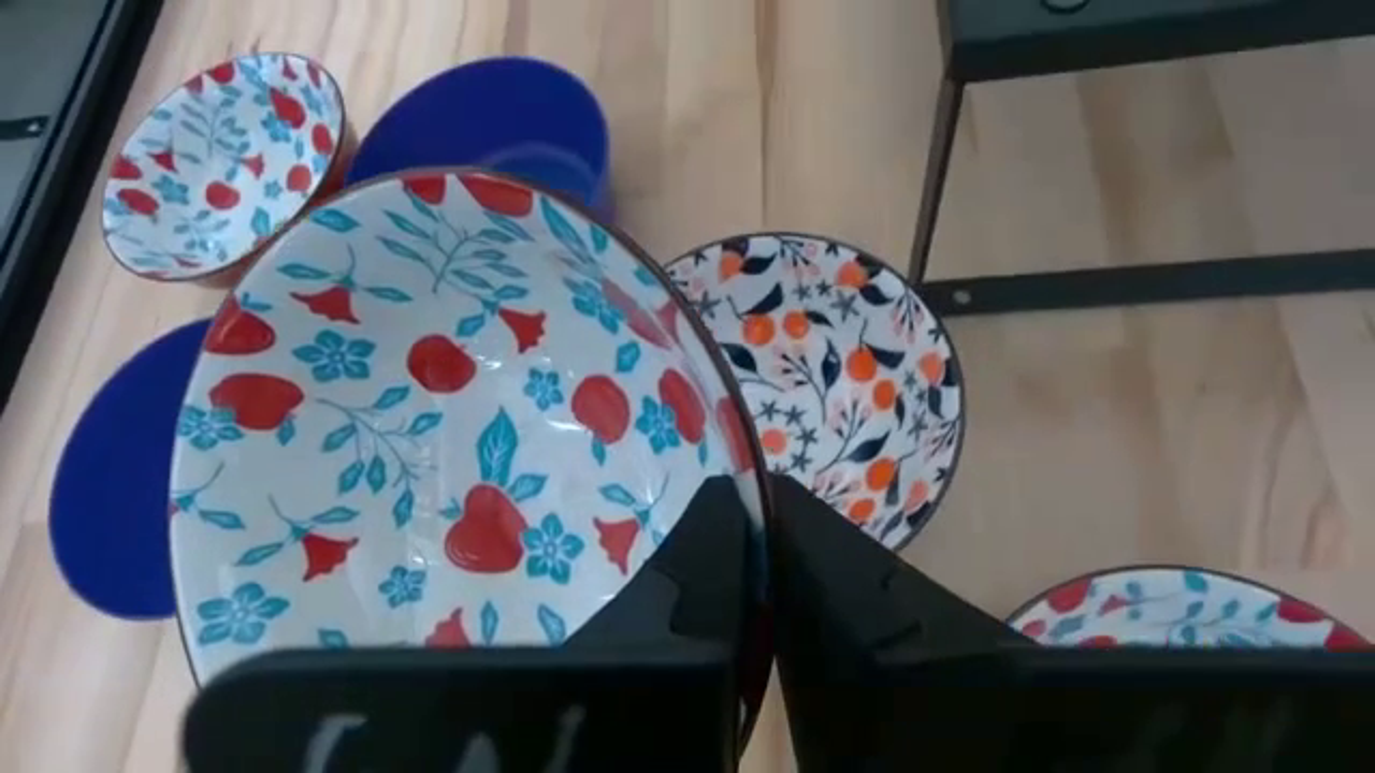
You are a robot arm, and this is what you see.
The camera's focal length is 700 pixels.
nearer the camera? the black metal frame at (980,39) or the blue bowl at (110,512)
the black metal frame
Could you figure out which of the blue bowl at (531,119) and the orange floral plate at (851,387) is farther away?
the blue bowl
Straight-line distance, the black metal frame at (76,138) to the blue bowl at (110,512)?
approx. 25.5 cm
